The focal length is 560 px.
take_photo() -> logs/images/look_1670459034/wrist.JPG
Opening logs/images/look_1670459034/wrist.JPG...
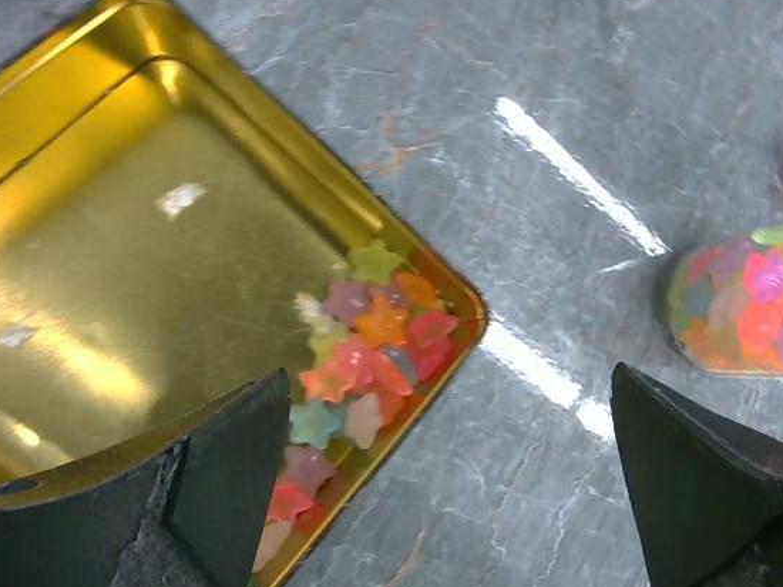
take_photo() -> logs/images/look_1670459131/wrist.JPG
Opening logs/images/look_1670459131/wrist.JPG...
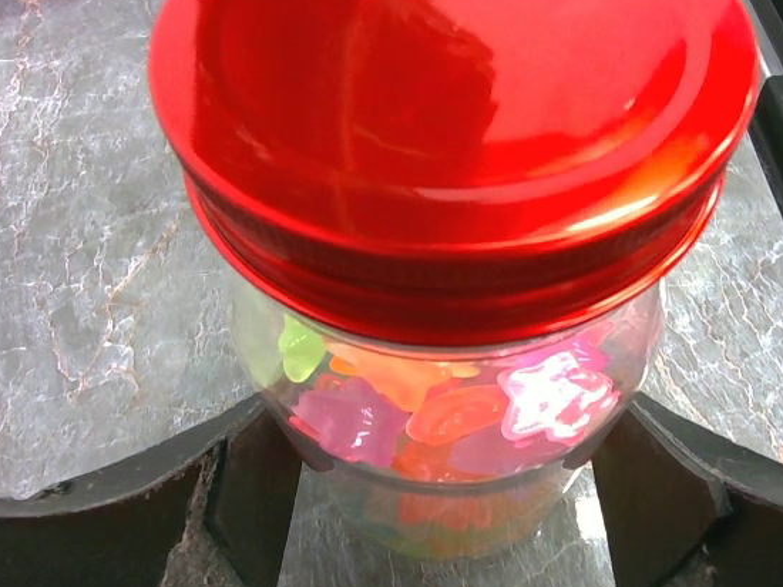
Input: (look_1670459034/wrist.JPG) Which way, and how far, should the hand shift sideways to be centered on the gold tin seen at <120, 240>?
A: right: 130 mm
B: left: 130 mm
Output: B
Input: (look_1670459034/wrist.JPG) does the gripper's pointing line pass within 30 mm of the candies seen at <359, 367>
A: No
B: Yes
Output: A
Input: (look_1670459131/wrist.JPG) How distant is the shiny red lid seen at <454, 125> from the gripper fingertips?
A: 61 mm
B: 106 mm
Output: B
